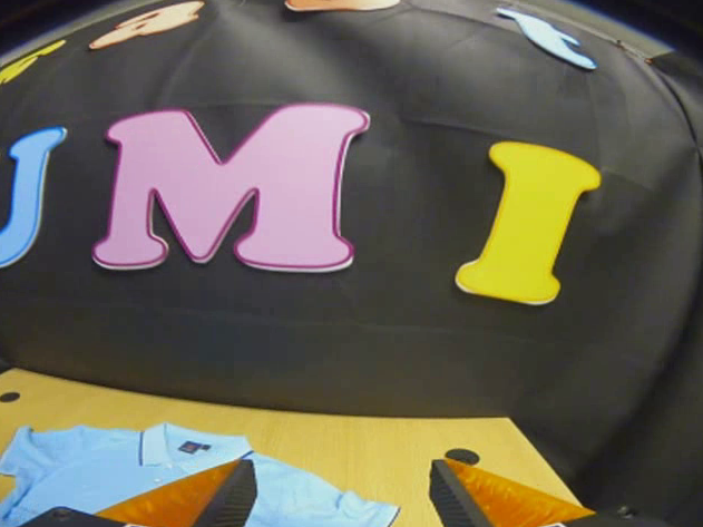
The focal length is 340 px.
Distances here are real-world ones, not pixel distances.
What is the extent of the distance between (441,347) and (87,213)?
62.2cm

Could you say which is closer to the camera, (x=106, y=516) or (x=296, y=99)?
(x=106, y=516)

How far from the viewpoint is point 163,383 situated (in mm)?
510

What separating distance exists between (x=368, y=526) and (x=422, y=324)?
0.331 m

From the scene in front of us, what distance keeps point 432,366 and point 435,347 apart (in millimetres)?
42

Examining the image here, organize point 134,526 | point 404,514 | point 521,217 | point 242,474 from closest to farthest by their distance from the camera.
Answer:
point 134,526 → point 242,474 → point 404,514 → point 521,217

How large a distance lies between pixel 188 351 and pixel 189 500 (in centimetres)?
46.7

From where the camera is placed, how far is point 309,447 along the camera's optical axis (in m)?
0.454

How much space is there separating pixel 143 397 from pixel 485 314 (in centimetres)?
66.0

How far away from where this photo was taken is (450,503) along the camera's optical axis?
8.9 cm

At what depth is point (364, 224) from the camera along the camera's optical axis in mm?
433

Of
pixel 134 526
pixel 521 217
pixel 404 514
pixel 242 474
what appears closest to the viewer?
pixel 134 526

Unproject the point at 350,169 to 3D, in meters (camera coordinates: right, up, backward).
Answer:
(-0.001, 0.135, -0.406)

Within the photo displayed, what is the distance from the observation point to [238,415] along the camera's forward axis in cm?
52.4

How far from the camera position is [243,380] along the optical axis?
0.515 metres

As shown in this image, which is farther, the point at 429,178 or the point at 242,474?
the point at 429,178

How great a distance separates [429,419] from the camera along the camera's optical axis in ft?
1.858

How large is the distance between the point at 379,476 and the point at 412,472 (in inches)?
2.11

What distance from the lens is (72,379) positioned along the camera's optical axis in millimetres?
503

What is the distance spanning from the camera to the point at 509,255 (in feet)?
1.448

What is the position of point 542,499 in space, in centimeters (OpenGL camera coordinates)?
(7.0, -8.6, -7.3)

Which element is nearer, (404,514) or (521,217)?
(404,514)

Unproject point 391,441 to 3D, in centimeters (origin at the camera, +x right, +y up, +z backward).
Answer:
(7.1, -33.1, -48.7)
